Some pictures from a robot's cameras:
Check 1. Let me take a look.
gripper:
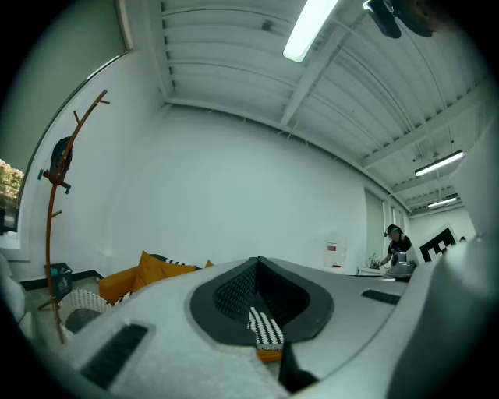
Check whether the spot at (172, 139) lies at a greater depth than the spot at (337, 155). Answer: No
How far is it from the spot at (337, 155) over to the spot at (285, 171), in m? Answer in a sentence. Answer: The 3D distance between the spot at (337, 155) and the spot at (285, 171) comes to 1.23 metres.
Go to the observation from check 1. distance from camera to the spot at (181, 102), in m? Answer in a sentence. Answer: Measured from the camera, the spot at (181, 102) is 1.36 metres away.
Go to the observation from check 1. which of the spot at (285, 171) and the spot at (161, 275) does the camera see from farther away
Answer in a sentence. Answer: Ranking the spot at (285, 171) and the spot at (161, 275) by depth, the farther comes out as the spot at (285, 171).
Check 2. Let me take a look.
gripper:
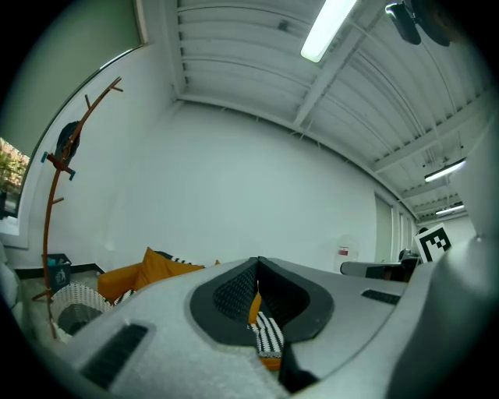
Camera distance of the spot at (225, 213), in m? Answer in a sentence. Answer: Measured from the camera, the spot at (225, 213) is 1.22 metres away.
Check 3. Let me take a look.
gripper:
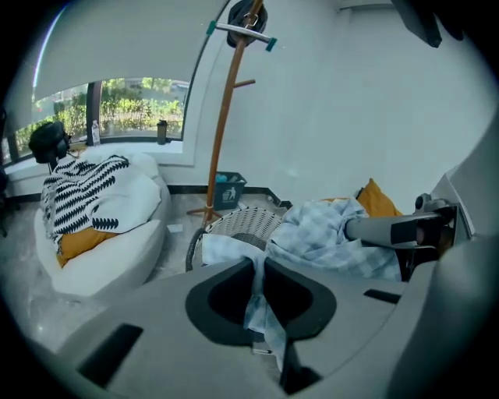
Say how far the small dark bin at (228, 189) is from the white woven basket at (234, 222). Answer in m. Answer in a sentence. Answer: From the small dark bin at (228, 189) to the white woven basket at (234, 222) it is 0.46 metres.
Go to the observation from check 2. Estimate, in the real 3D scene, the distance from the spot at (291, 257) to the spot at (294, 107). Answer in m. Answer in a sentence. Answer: The segment joining the spot at (291, 257) and the spot at (294, 107) has a length of 2.01 metres.
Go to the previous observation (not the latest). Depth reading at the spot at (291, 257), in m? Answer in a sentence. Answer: The spot at (291, 257) has a depth from the camera of 1.22 metres.
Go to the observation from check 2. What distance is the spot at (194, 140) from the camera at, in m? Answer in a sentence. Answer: The image puts the spot at (194, 140) at a depth of 1.36 metres.
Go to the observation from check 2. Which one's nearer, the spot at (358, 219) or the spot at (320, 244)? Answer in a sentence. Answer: Depth-wise, of the spot at (358, 219) and the spot at (320, 244), the nearer is the spot at (320, 244).
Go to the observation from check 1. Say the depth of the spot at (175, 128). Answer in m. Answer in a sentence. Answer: The camera sees the spot at (175, 128) at a depth of 1.38 metres.
